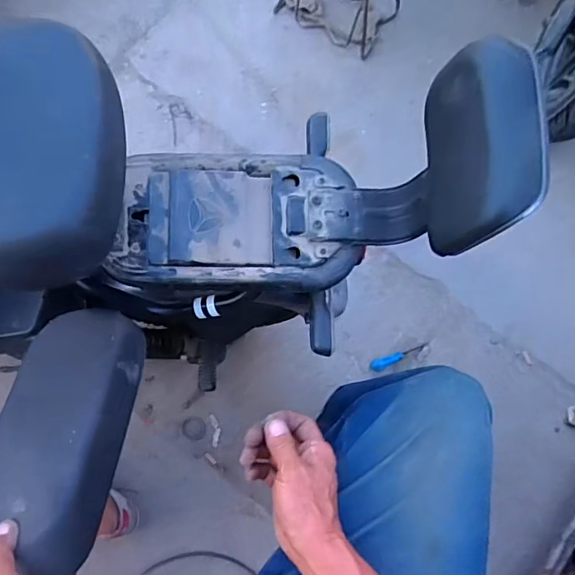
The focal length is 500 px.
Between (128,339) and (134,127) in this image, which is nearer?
(128,339)

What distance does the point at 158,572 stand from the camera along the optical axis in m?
0.838

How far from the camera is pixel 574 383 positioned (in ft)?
4.006

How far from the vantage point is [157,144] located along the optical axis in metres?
1.215

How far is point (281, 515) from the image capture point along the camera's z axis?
0.423 metres

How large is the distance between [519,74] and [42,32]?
389 millimetres

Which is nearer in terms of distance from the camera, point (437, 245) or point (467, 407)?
point (437, 245)

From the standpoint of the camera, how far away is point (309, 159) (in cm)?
64.3

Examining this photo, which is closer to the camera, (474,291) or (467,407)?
(467,407)

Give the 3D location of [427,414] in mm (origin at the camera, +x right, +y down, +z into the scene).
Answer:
(141, 138, 538)

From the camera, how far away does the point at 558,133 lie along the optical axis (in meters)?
1.182

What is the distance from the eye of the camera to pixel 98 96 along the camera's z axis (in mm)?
431

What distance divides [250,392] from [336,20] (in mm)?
950

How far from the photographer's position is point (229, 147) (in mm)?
1243

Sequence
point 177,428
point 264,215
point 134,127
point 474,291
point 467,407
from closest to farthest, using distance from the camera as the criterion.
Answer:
1. point 467,407
2. point 264,215
3. point 177,428
4. point 134,127
5. point 474,291

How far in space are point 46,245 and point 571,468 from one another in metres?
1.057

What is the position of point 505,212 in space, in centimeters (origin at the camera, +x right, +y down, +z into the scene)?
(16.5, -5.3, 44.6)

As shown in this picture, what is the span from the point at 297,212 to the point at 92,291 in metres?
0.267

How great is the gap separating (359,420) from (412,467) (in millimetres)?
97

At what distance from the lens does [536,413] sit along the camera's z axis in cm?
112.7

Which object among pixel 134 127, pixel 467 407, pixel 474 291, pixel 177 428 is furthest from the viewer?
pixel 474 291

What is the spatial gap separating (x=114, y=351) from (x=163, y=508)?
1.792ft

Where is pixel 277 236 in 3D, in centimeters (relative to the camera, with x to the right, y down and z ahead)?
(-1.8, -5.4, 59.8)
